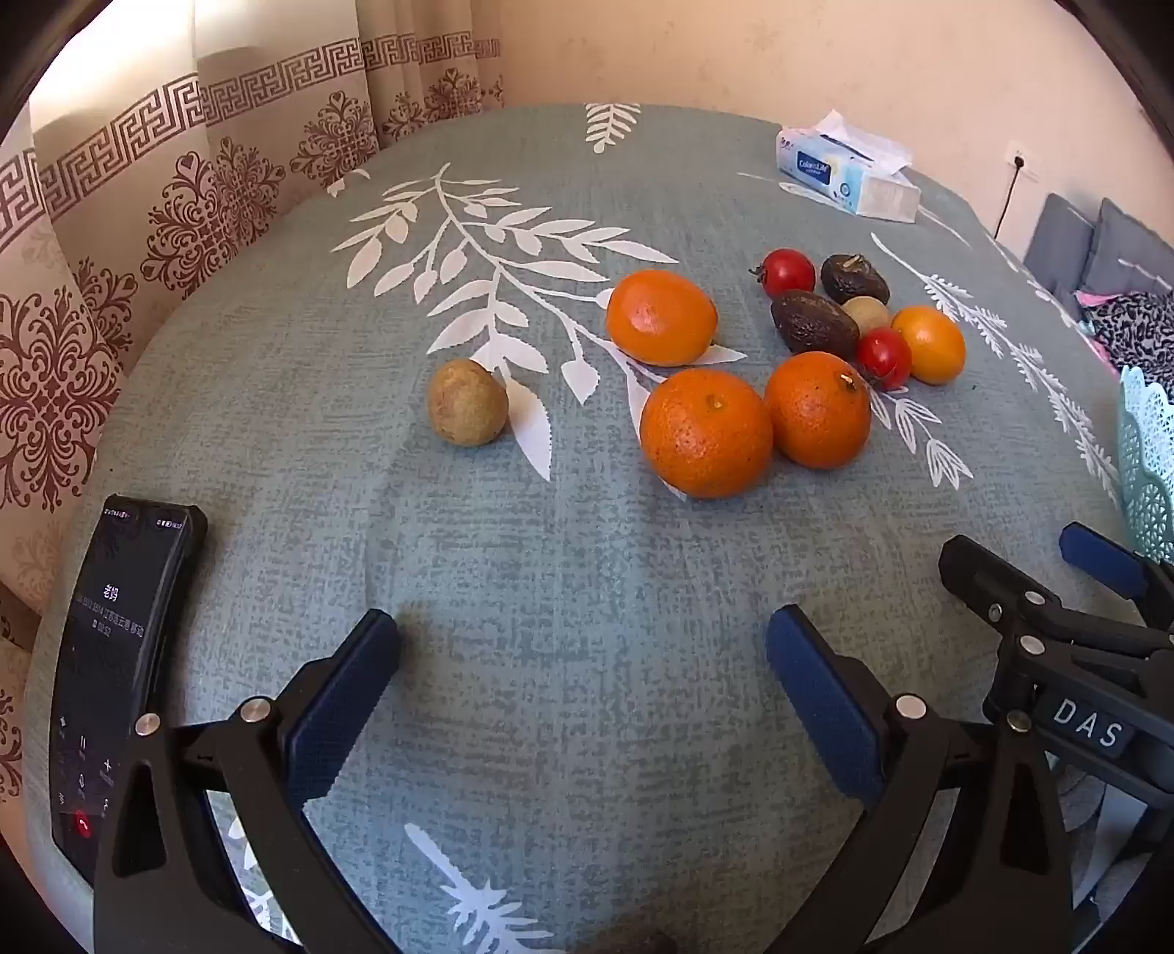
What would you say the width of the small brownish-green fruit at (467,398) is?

2.5 cm

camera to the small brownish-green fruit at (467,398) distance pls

13.0 cm

